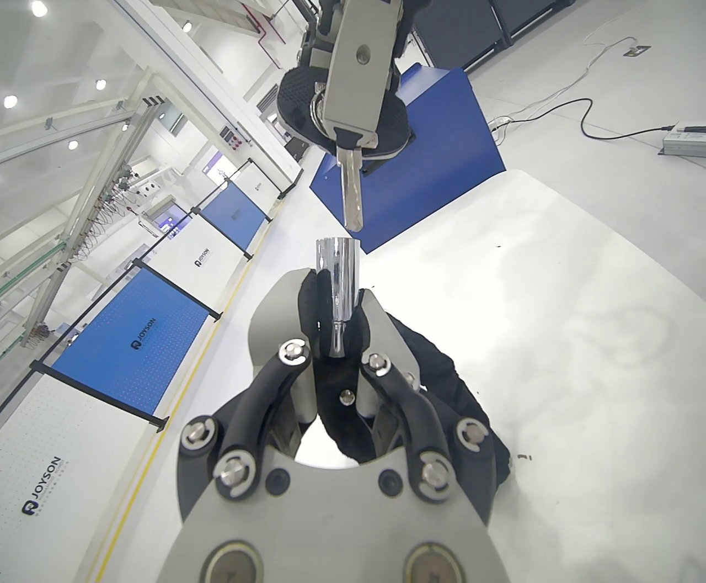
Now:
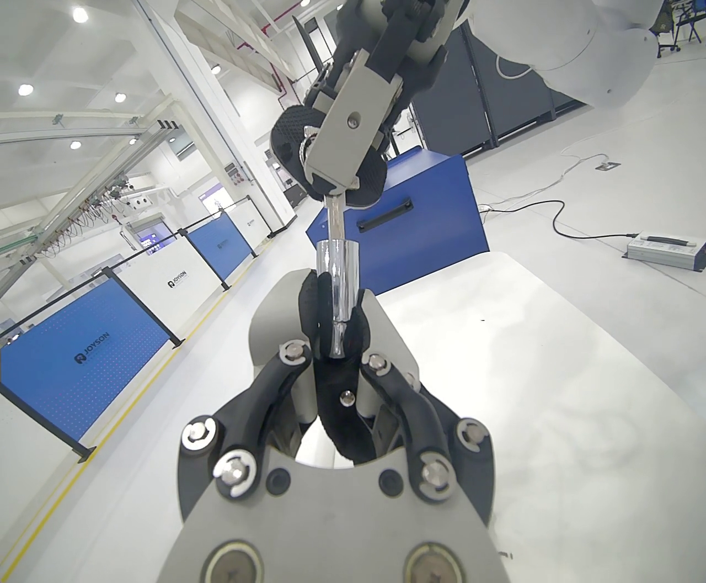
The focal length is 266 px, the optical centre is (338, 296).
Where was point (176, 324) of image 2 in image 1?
[211, 300]
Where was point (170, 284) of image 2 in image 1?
[196, 263]
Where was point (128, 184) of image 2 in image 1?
[132, 173]
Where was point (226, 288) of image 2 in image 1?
[249, 257]
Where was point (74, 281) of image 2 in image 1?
[111, 277]
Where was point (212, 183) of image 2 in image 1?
[211, 152]
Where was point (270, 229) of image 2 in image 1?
[279, 190]
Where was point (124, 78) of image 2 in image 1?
[99, 62]
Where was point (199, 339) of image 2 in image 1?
[236, 309]
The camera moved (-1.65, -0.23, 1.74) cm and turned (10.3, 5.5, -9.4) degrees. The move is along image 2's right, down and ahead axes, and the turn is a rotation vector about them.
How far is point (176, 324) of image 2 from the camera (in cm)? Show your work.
In image 1: (211, 300)
Lens distortion: small
Corrected for the turn = (211, 300) rotated by (-10.3, -5.5, 9.4) degrees = (173, 325)
Disparity in x = 173 - 176 = -3 px, too small to triangulate
Depth by eye: about 334.5 cm
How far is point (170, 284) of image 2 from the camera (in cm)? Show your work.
In image 1: (196, 263)
Lens distortion: small
Corrected for the turn = (196, 263) rotated by (-10.3, -5.5, 9.4) degrees = (168, 284)
Disparity in x = 168 - 170 = -2 px, too small to triangulate
Depth by eye: about 346.5 cm
